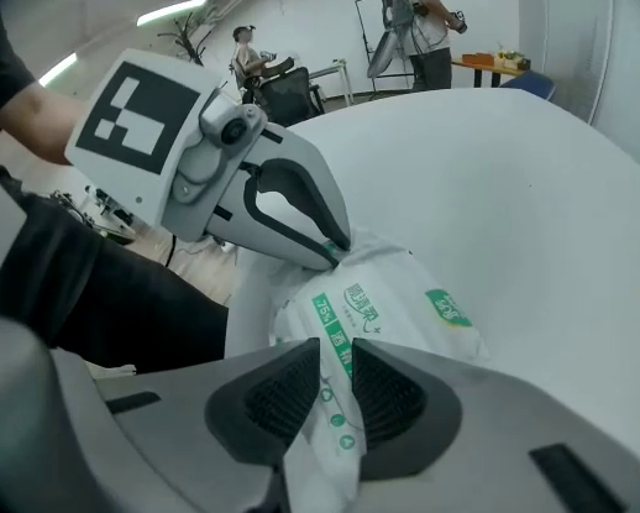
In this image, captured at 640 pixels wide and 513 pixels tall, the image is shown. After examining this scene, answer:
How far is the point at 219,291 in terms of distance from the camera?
5.195 ft

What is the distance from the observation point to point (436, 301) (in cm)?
12.3

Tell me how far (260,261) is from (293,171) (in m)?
0.13

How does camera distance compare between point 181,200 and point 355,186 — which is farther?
point 355,186

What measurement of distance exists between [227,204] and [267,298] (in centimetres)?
11.3

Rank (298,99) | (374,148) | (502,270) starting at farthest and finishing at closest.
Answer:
(298,99)
(374,148)
(502,270)

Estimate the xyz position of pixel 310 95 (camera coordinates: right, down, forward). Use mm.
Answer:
(-123, -1625, 1547)

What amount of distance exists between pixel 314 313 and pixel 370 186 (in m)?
0.20

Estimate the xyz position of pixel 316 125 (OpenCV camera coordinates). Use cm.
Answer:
(-1.4, -36.6, 46.0)

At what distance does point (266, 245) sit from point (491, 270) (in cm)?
20.8

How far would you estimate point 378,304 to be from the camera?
0.13 metres

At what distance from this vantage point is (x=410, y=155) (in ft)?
0.88

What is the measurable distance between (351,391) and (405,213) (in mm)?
193

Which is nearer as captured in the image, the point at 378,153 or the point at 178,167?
the point at 178,167

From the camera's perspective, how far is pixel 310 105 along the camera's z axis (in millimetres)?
1595

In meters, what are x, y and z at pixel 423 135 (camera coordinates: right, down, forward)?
(0.198, -0.237, 0.293)

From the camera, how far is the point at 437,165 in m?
0.24

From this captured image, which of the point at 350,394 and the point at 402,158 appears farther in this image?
the point at 402,158

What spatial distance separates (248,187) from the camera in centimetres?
13.7

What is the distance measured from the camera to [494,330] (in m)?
0.11

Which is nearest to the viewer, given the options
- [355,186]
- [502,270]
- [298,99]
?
[502,270]

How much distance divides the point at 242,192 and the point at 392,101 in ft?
1.90

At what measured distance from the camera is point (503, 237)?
149 mm
